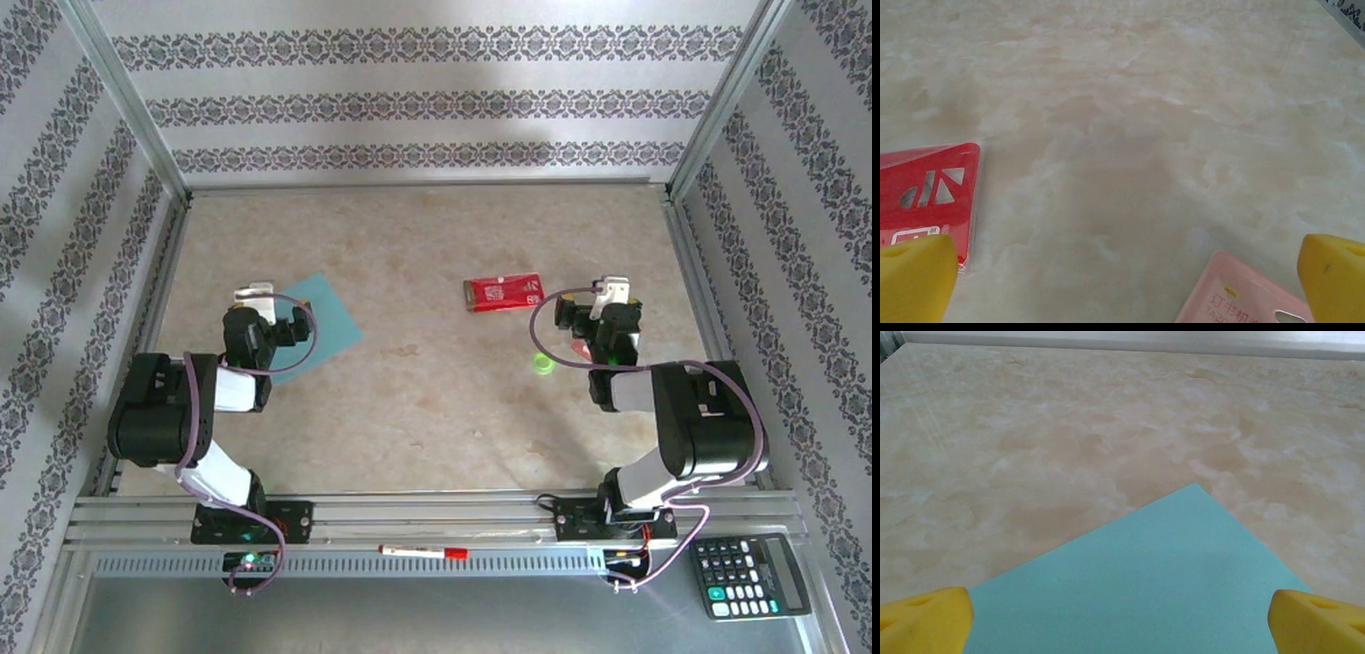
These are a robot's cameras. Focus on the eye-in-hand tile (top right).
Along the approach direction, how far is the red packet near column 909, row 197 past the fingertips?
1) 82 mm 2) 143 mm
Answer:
1) 82 mm
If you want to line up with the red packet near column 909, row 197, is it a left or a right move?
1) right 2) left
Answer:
2) left
